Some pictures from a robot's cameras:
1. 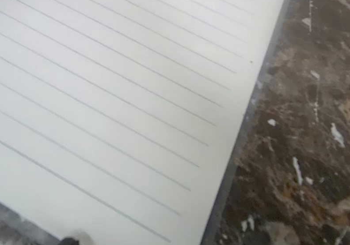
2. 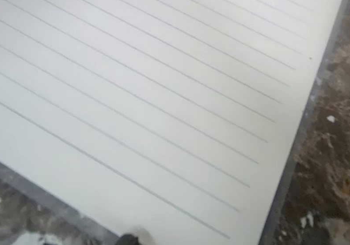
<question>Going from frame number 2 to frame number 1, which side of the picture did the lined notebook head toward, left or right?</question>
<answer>Left.</answer>
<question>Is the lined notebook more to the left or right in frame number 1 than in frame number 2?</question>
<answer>Left.</answer>
